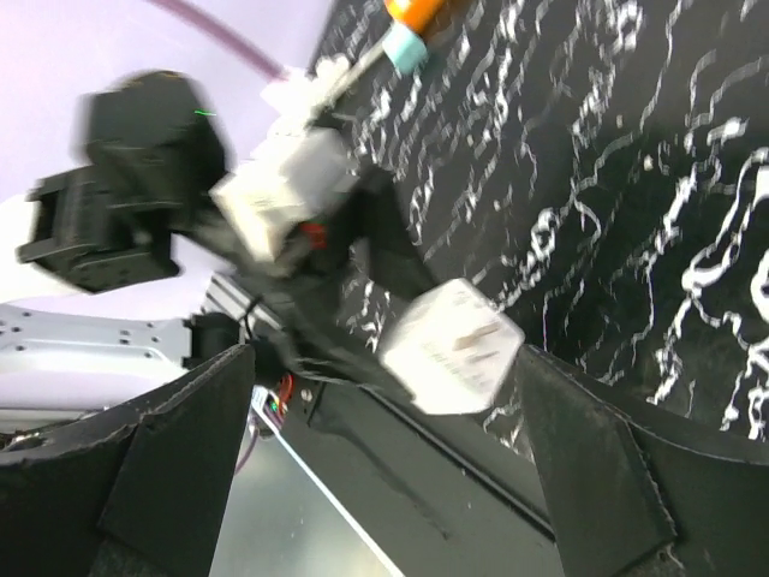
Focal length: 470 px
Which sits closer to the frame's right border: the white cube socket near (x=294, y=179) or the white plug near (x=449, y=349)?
the white plug
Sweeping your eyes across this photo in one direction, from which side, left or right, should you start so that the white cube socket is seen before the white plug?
left
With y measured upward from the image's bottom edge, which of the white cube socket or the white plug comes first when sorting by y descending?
the white cube socket
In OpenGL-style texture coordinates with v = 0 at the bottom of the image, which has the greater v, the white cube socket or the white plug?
the white cube socket
